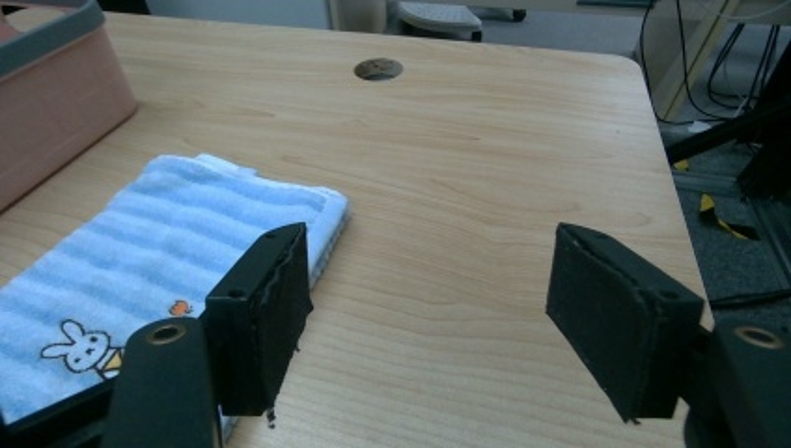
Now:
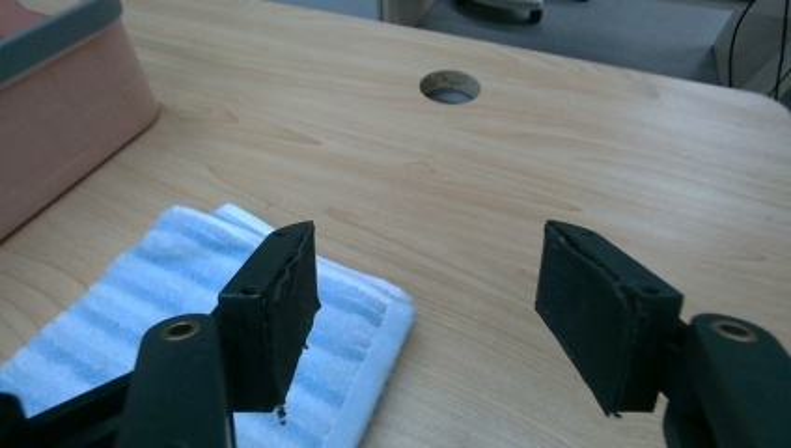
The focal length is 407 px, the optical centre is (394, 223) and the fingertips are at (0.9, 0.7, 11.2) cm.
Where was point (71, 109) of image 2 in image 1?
[69, 95]
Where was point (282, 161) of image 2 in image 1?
[244, 129]
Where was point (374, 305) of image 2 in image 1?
[316, 197]
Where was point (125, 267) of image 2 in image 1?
[123, 199]
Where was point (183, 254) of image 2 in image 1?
[169, 185]
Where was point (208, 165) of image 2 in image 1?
[182, 138]
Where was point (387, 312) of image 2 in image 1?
[326, 202]
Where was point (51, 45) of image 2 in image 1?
[53, 42]
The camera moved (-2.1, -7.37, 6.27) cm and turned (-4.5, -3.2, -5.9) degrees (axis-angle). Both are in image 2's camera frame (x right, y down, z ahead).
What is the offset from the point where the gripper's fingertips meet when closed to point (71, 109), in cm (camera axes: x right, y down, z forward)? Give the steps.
In image 1: (69, 95)
Lens distortion: small
Corrected for the turn = (69, 95) rotated by (4.5, 3.2, 5.9) degrees = (112, 33)
Parallax in y = 33 - 109 = -76 px
Pixels from centre = 33 - 223 = -190 px
Depth = (focal length * move down - pixels from centre * move ahead) / parallax = (407 * (-7.37) - (-190) * 6.27) / (-76) = (-2999.59 - (-1191.3)) / (-76) = -1808.29 / (-76) = 23.8 cm
Right of the camera: about -19.1 cm
Down from the camera: about -6.8 cm
From the fingertips = (right, down, depth) - fingertips = (-19.1, -6.8, 23.8) - (0.9, 0.7, 11.2) = (-20.0, -7.5, 12.6) cm
Would closing now pinch that exact spot? no
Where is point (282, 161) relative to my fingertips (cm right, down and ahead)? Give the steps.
In image 1: (244, 129)
Lens distortion: small
Corrected for the turn = (244, 129) rotated by (4.5, 3.2, 5.9) degrees = (278, 83)
Parallax in y = 83 - 161 = -78 px
Pixels from centre = 83 - 223 = -140 px
Depth = (focal length * move down - pixels from centre * move ahead) / parallax = (407 * (-7.37) - (-140) * 6.27) / (-78) = (-2999.59 - (-877.8)) / (-78) = -2121.79 / (-78) = 27.2 cm
Right of the camera = (x - centre x) * depth / focal length = (282 - 394) * 27.2 / 407 = -7.5 cm
Down from the camera = (y - centre y) * depth / focal length = (161 - 223) * 27.2 / 407 = -4.1 cm
From the fingertips = (right, down, depth) - fingertips = (-7.5, -4.1, 27.2) - (0.9, 0.7, 11.2) = (-8.4, -4.8, 16.0) cm
Would closing now pinch that exact spot? no
